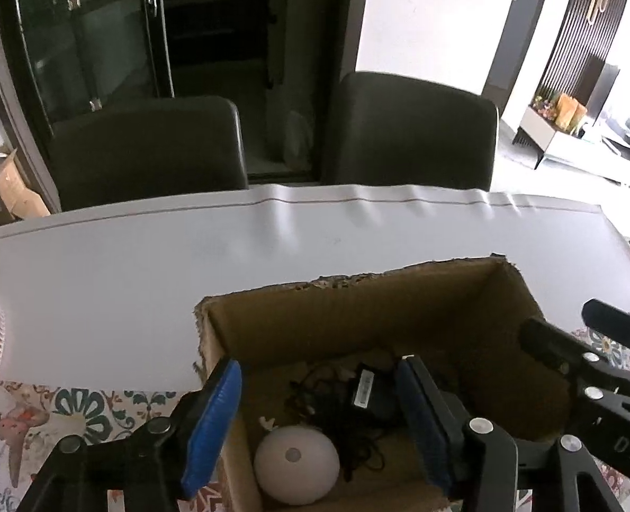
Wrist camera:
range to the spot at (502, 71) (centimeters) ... 232.6
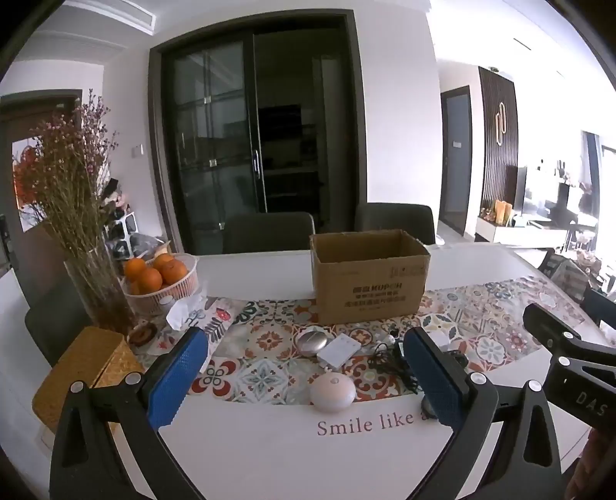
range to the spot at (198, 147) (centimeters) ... 150.2
